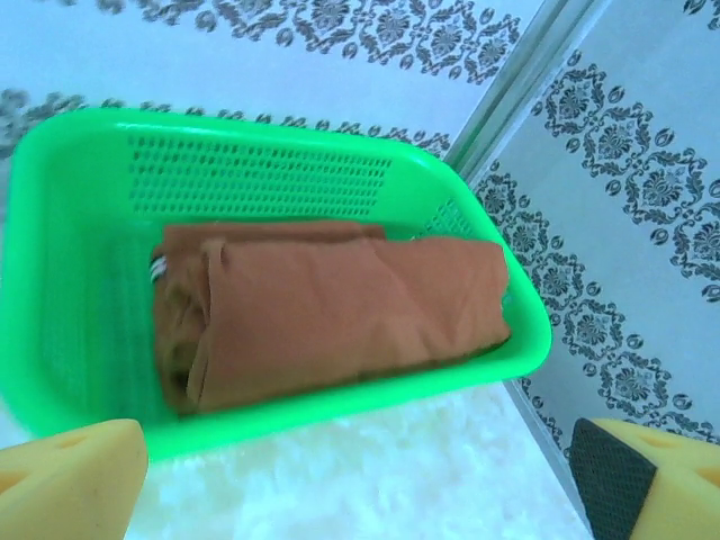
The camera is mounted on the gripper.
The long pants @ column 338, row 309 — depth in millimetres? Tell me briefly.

The depth is 277 mm.

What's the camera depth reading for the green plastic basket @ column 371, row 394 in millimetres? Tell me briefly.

Close to 266 mm.

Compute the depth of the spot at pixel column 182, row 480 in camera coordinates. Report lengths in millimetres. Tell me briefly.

287 mm.

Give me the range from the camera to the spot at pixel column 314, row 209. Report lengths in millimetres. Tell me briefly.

I'd estimate 476 mm.

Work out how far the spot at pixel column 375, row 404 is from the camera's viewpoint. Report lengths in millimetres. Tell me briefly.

264 mm or so.

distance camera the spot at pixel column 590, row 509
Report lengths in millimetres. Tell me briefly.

It's about 89 mm away.

